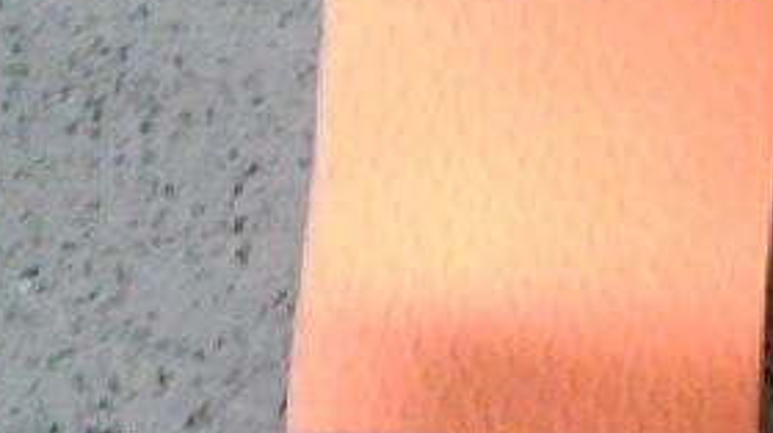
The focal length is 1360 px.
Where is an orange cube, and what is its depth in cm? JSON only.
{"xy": [553, 144], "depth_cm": 17.2}
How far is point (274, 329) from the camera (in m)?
0.231
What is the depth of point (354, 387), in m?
0.168
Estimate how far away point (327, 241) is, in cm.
17.1
